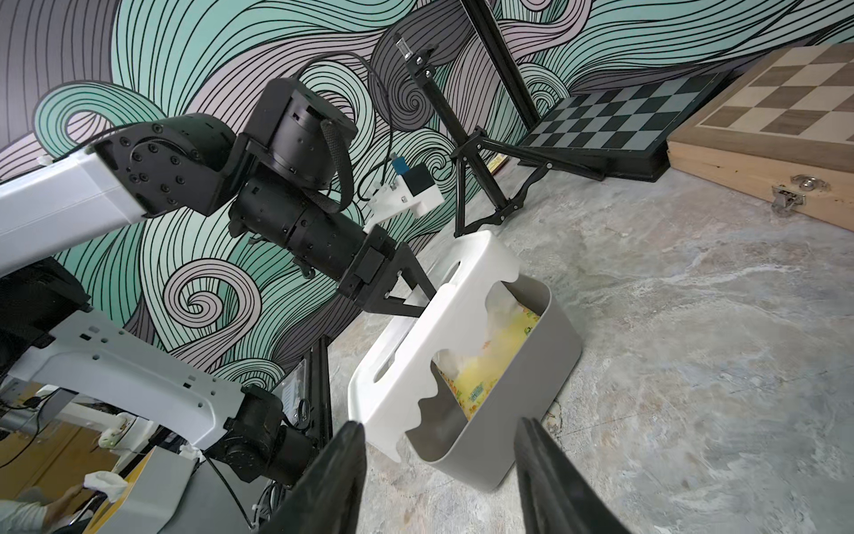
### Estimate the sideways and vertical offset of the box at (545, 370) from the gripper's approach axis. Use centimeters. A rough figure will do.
Right: 10 centimeters / down: 12 centimeters.

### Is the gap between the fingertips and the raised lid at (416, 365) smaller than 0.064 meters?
No.

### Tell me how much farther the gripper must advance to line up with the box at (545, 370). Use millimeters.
Approx. 145 millimeters.

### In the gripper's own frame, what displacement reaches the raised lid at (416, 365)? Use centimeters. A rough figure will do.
Left: 2 centimeters / down: 8 centimeters / forward: 12 centimeters.

